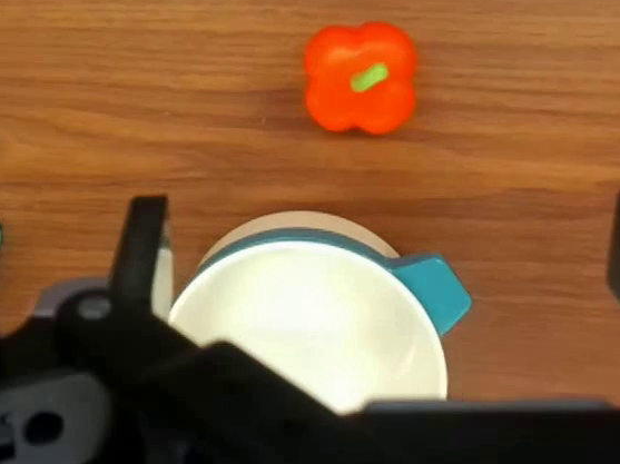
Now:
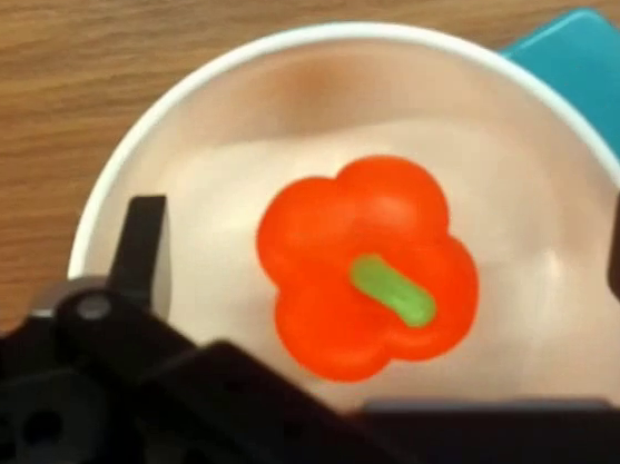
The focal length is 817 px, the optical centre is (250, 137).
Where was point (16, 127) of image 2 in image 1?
hidden
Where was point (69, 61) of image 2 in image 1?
[181, 186]
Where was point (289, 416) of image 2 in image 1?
on the gripper
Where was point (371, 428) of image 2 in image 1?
on the gripper
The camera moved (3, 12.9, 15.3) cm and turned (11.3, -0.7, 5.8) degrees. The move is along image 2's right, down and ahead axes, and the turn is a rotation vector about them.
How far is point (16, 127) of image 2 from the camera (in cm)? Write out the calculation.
Match in image 1: hidden, so can't triangulate
Estimated depth ≈ 24.2 cm
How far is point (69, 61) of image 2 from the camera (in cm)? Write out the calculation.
Match in image 1: (181, 186)
Lens distortion: small
Corrected for the turn = (181, 186) rotated by (-11.3, 0.7, -5.8) degrees = (203, 358)
Shift in y = 358 - 61 = 297 px
Pixels from centre = 358 - 137 = 221 px
Depth = (focal length * move down - pixels from centre * move ahead) / shift = (817 * 12.9 - 221 * 15.3) / 297 = (10539.3 - 3381.3) / 297 = 7158 / 297 = 24.1 cm
